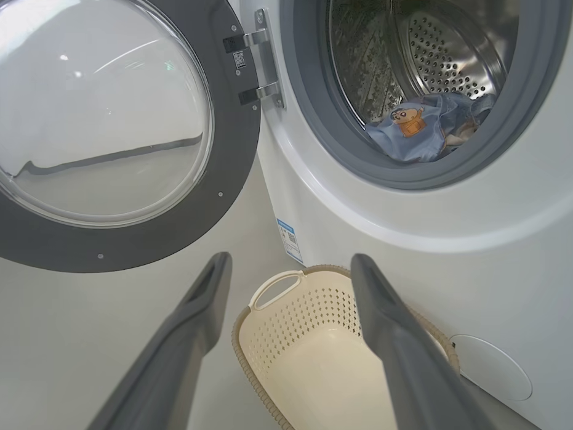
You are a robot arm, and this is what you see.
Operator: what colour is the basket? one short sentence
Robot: The basket is cream with a tan rim.
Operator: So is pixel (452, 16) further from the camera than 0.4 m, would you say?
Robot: yes
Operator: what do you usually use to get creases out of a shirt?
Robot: An iron
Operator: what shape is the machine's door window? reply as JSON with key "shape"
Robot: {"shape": "round"}
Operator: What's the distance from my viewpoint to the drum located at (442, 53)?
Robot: roughly 0.636 m
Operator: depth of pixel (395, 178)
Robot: roughly 0.401 m
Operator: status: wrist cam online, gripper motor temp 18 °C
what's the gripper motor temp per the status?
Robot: 18 °C
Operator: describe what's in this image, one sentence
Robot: A gripper's two dark fingers reach toward a cream laundry basket below an open front-loading washing machine with some clothing inside.
